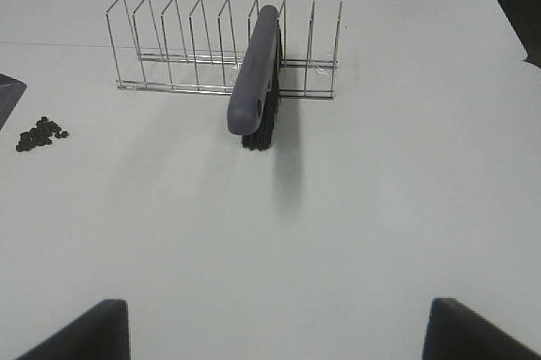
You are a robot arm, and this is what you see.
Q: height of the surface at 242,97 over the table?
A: It's 134 millimetres up.
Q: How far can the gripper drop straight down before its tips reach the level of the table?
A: I'd estimate 251 millimetres.
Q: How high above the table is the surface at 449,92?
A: Its height is 0 millimetres.
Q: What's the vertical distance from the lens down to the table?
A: The camera is at 360 millimetres.
